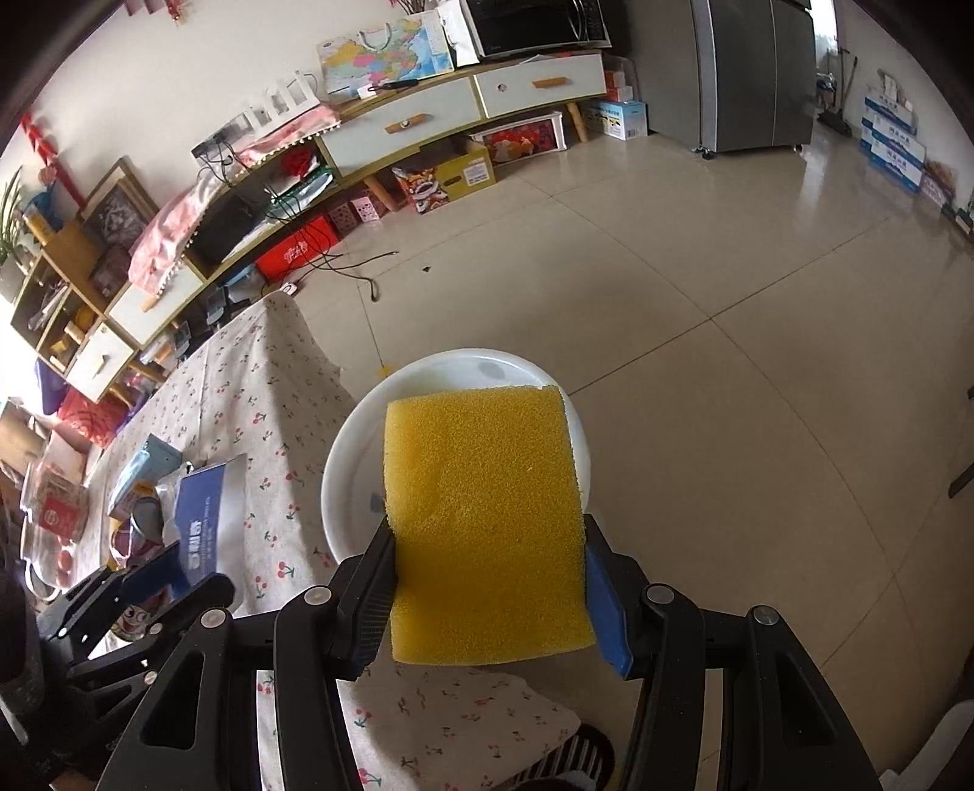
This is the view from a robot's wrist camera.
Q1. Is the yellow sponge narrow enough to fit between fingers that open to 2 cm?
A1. no

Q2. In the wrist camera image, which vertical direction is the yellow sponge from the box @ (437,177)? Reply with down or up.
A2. down

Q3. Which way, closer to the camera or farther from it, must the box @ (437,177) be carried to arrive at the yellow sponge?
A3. closer

